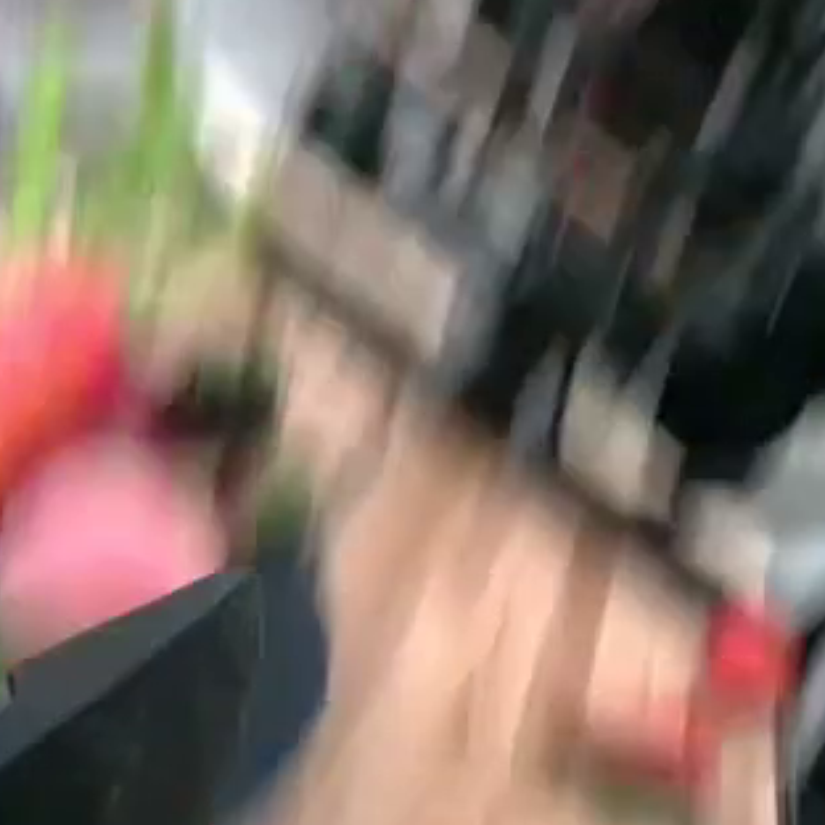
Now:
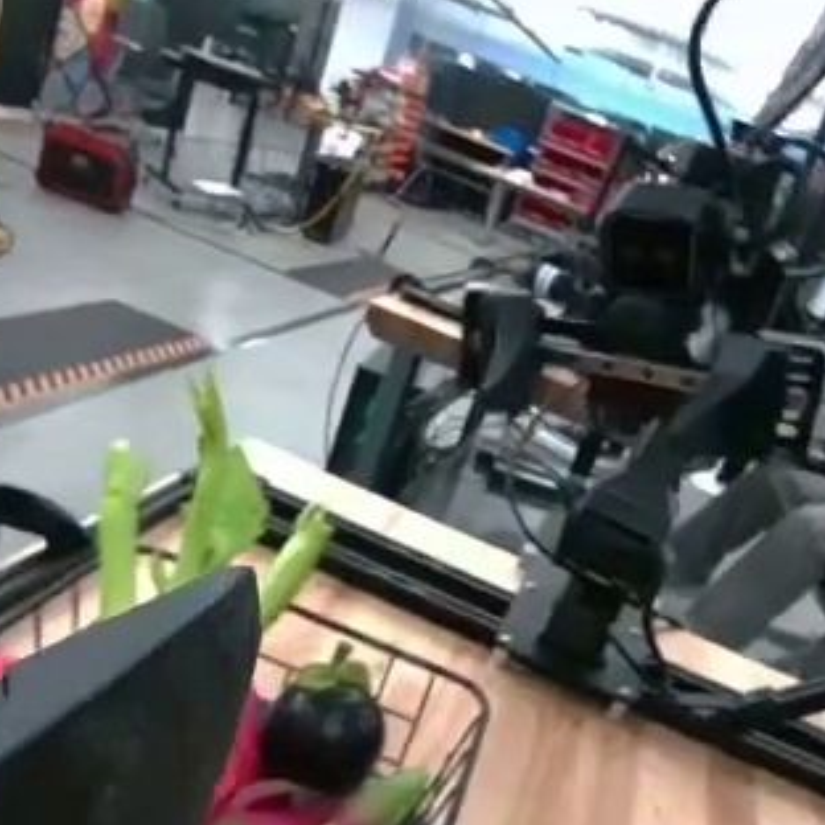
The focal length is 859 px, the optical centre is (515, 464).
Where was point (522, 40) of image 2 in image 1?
out of view
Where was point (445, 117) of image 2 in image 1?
out of view
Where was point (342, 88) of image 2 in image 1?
out of view
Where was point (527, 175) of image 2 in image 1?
out of view
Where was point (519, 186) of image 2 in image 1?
out of view
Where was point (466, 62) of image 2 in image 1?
out of view
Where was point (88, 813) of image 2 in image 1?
on the gripper
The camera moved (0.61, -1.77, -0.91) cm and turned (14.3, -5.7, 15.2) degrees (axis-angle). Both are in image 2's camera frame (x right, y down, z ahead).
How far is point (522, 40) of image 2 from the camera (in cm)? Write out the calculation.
Match in image 1: out of view, so can't triangulate
Estimated depth ≈ 500.1 cm
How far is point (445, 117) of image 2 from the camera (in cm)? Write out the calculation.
Match in image 1: out of view, so can't triangulate
Estimated depth ≈ 520.4 cm
